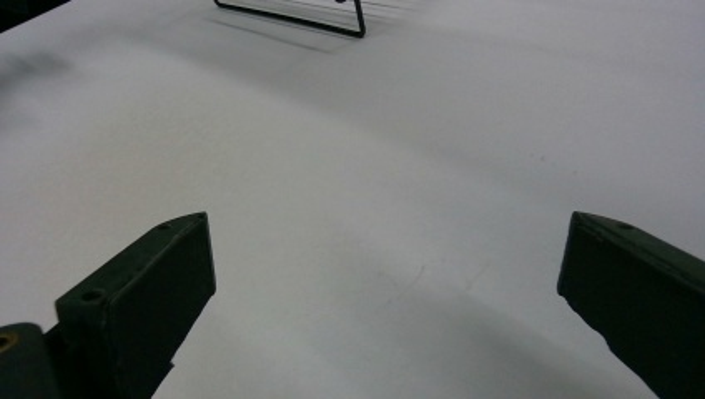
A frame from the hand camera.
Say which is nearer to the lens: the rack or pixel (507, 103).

Pixel (507, 103).

